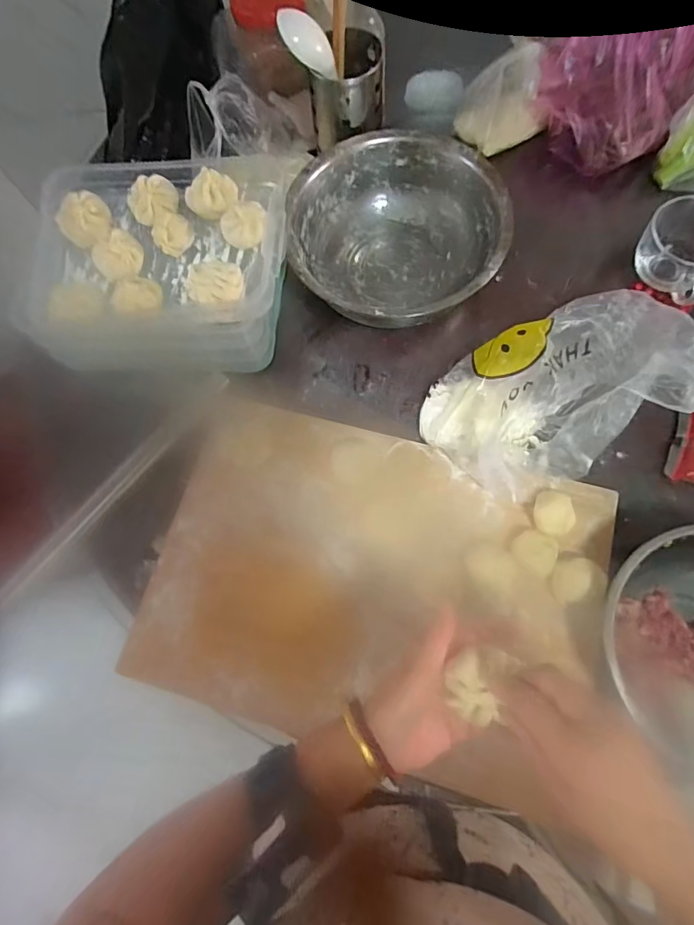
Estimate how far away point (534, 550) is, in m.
0.500
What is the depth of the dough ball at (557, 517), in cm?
51.8
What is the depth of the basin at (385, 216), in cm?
62.6
